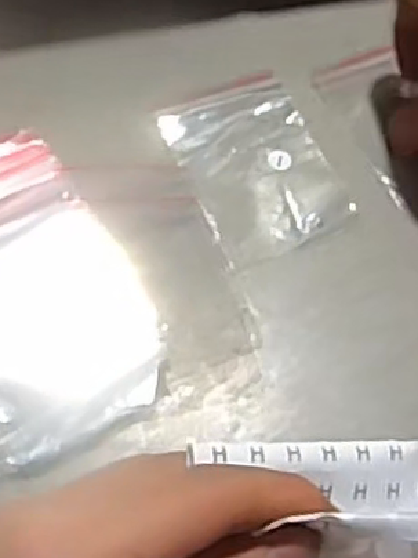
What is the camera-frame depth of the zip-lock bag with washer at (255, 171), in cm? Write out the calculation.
Edges: (215, 90), (298, 247)
Actual size across the view ≈ 7.4 cm
Apparent size = √((298 − 215)² + (247 − 90)²) = 178 px
Focal length ≈ 920 px
Depth = focal length × actual size ÷ apparent size = 920 × 7.4 ÷ 178 = 38.2 cm
